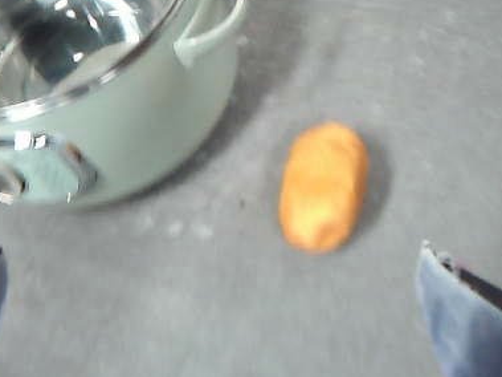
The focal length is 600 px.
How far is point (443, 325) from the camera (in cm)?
12.3
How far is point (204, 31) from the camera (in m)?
0.408
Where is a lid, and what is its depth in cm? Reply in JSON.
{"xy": [50, 36], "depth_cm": 54.1}
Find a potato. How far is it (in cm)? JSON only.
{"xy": [325, 177], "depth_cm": 38.6}
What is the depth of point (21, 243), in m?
0.485
